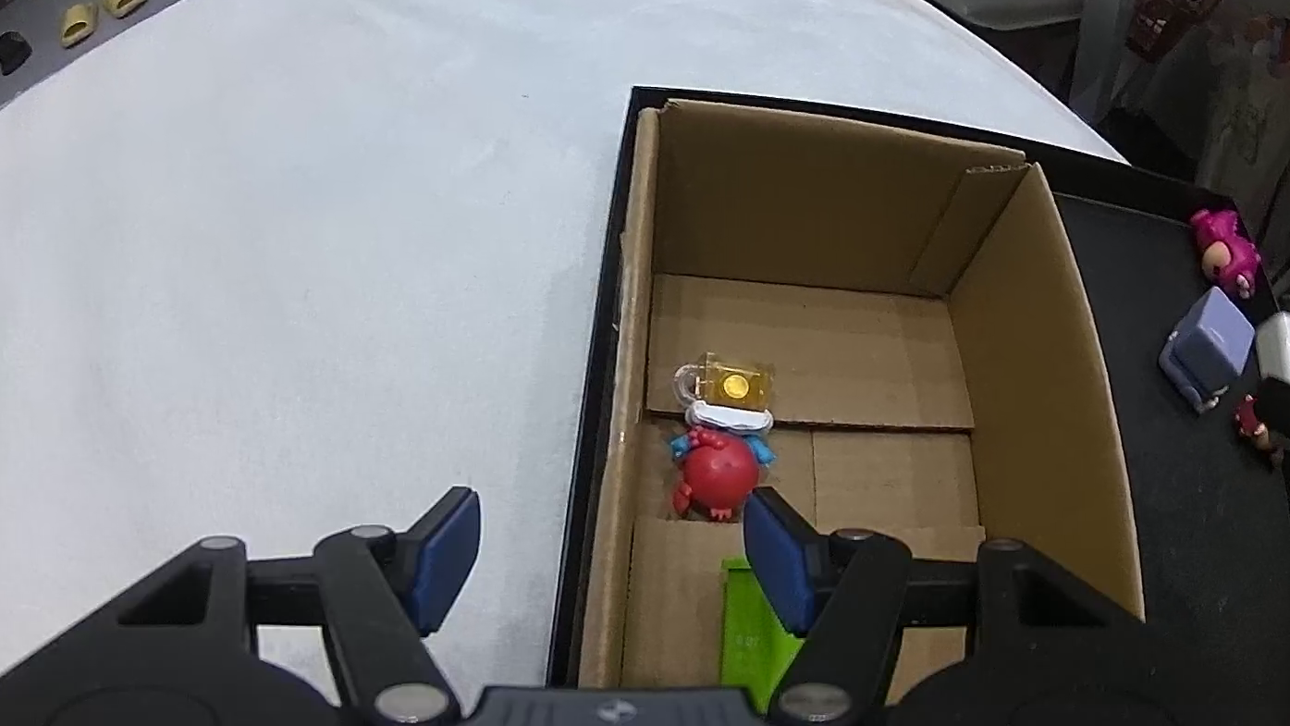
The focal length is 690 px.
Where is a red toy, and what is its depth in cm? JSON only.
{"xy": [716, 473], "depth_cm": 22.9}
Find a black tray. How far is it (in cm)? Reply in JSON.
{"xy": [1188, 482], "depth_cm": 24.6}
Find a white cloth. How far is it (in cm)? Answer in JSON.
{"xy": [264, 274], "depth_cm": 30.8}
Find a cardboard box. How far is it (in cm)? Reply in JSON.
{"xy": [901, 274], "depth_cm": 27.5}
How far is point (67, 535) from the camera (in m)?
0.230
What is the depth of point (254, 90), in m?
0.394
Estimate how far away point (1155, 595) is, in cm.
22.0
